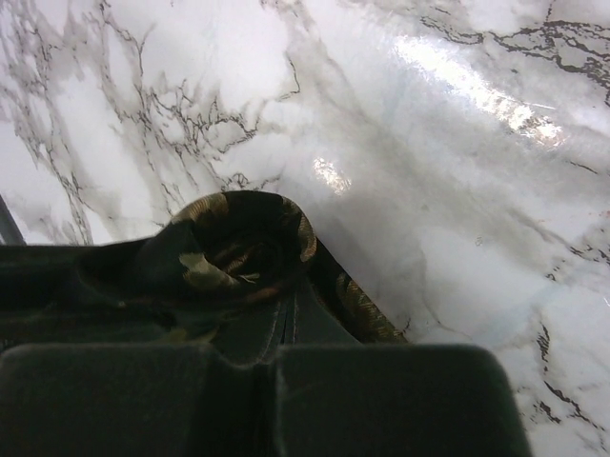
Input: Can you estimate how far the point at (437, 233) is from the point at (355, 118)?
[a] 0.05 meters
[b] 0.09 meters
Output: a
Input: Where along the depth axis is the point at (100, 121), counting from the camera?
[a] 0.13 meters
[b] 0.40 meters
[c] 0.23 meters
[d] 0.69 meters
Output: c
Input: in the picture how much farther away the point at (15, 209) is than the point at (47, 89)
[a] 0.06 meters
[b] 0.02 meters
[c] 0.09 meters
[d] 0.03 meters
Output: a
Input: Quick one: depth of the point at (437, 233)?
[a] 0.12 meters
[b] 0.19 meters
[c] 0.08 meters
[d] 0.29 meters
Output: a
Input: Say the depth of the point at (69, 83).
[a] 0.25 meters
[b] 0.17 meters
Output: a
Input: Taking depth into account, what's the distance between the point at (69, 83) and the point at (47, 89)? No need to be exact.
Output: 0.03 meters.
Input: Quick one: depth of the point at (355, 118)?
[a] 0.22 meters
[b] 0.35 meters
[c] 0.14 meters
[d] 0.08 meters
Output: c
Input: Tell me the distance from the viewpoint to the point at (25, 29).
[a] 0.18 meters
[b] 0.28 meters
Output: b
